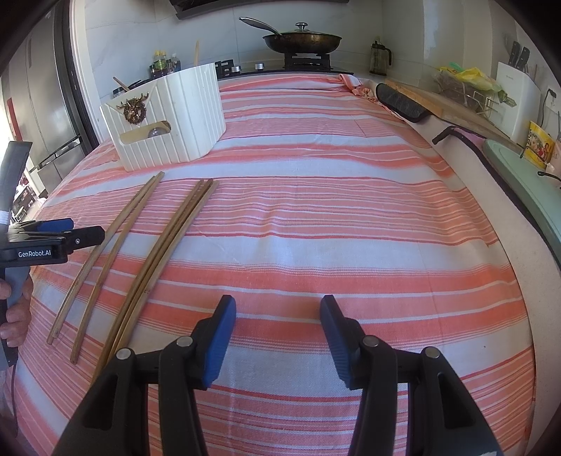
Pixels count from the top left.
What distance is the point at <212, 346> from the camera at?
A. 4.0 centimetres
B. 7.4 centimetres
B
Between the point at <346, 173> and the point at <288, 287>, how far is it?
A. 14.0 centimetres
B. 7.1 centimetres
A
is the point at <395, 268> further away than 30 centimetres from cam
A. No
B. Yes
A
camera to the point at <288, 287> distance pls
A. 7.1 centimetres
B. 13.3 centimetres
B
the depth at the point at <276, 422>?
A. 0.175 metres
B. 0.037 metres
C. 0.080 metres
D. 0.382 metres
C
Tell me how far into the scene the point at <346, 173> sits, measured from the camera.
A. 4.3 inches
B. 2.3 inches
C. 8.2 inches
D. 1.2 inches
C
